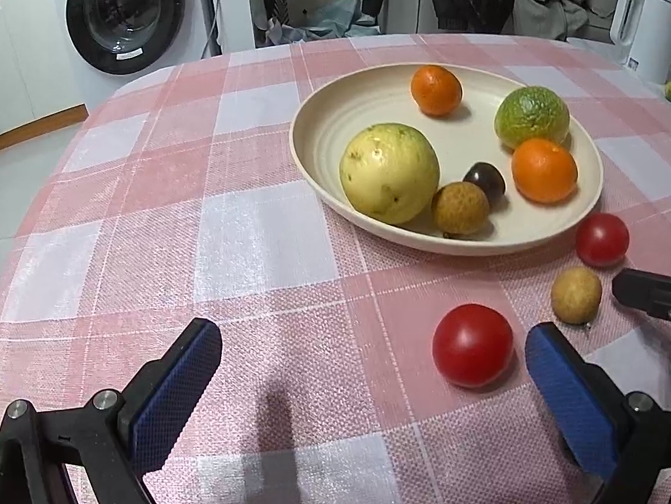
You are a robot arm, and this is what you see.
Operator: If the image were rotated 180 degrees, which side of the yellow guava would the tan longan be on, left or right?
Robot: left
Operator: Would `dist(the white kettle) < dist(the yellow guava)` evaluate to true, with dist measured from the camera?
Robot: no
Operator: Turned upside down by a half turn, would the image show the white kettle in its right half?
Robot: no
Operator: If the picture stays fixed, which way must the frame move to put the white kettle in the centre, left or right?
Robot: right
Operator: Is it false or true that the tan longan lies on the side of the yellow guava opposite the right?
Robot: false
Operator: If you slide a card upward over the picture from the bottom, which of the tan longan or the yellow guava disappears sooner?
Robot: the tan longan
